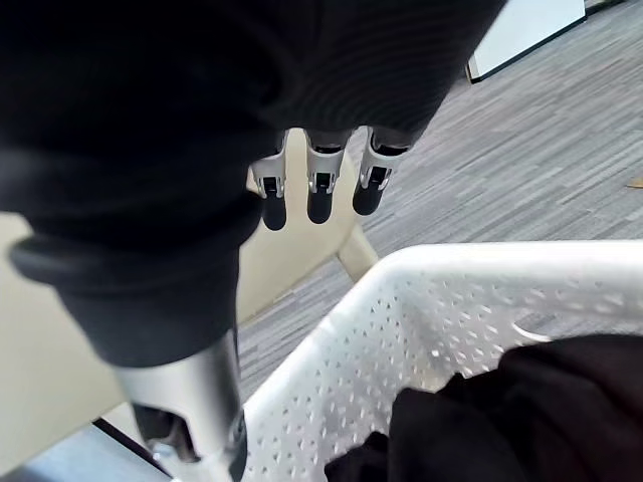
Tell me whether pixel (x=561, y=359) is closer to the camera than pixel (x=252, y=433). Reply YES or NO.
YES
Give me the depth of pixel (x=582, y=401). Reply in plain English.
About 9.7 cm from the camera.
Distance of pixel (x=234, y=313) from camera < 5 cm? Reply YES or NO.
NO
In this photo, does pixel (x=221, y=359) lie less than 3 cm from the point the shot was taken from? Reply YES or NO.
NO
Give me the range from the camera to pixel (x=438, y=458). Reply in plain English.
It's about 9.8 cm away.
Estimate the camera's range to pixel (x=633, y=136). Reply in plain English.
About 103.2 cm from the camera.
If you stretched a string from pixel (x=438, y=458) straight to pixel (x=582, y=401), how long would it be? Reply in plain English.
Best guess: 5.1 cm.
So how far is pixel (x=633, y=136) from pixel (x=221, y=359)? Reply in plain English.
About 156.8 cm.
